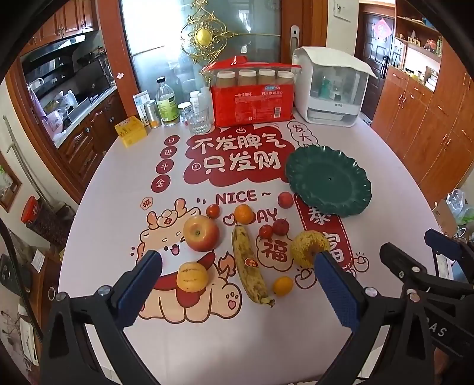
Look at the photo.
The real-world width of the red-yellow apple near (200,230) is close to 0.064 m.
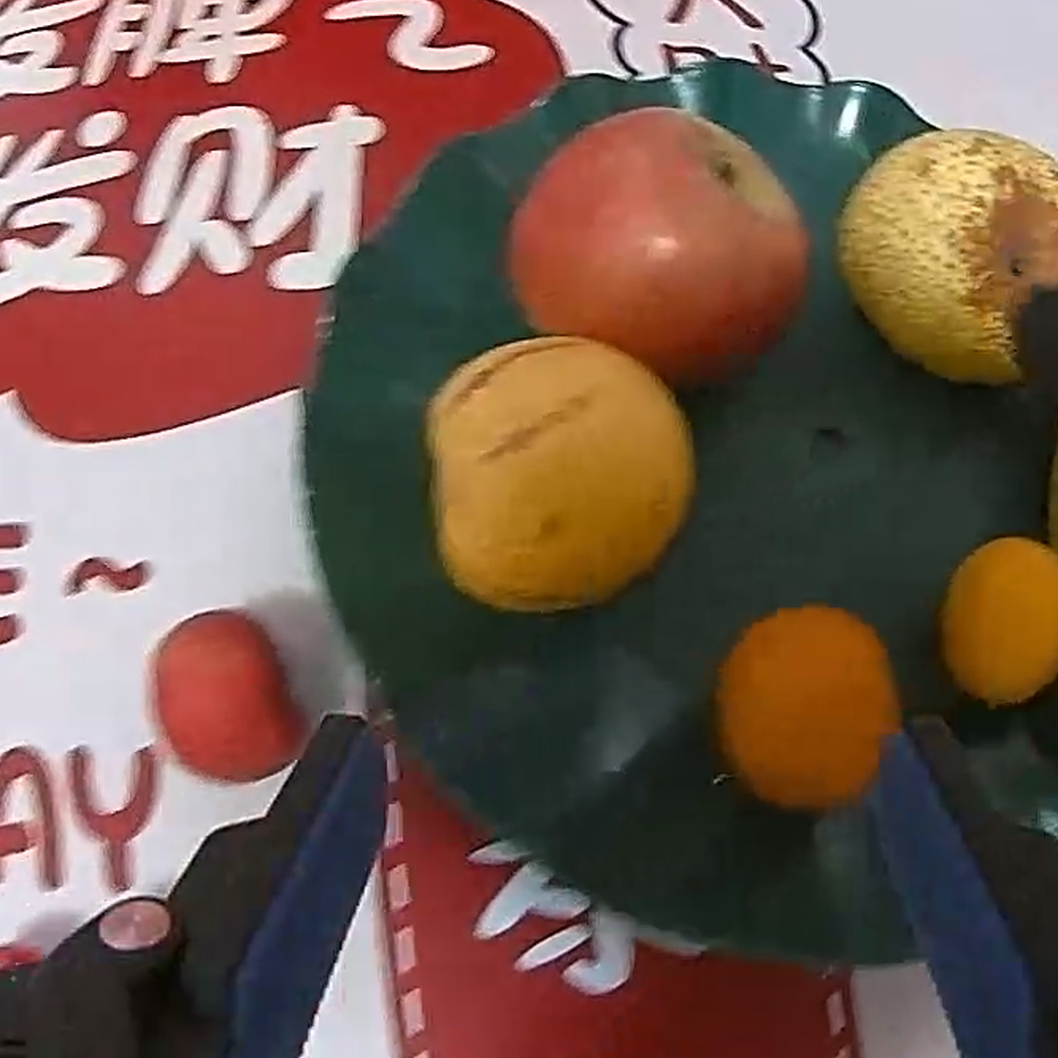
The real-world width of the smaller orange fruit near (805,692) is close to 0.034 m.
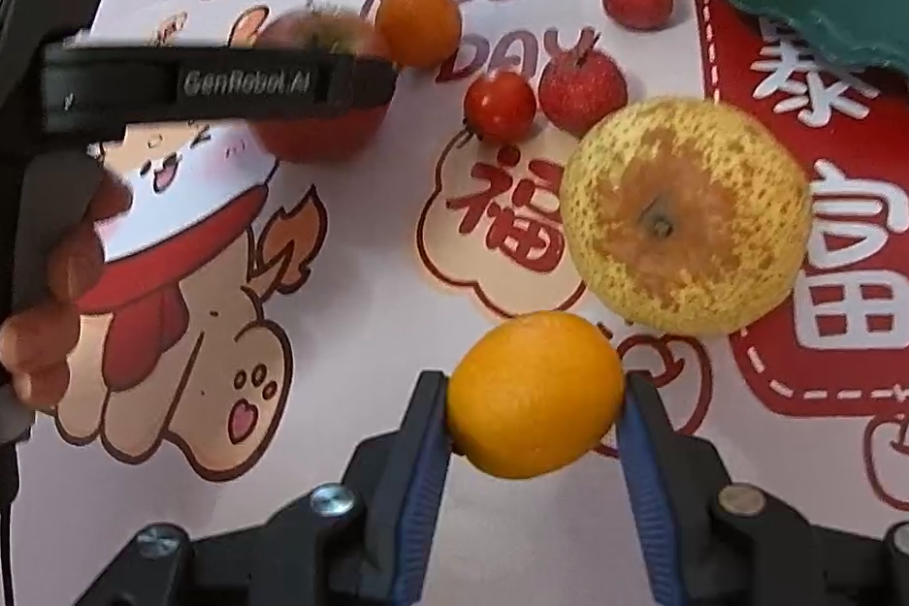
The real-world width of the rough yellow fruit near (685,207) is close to 0.065 m.
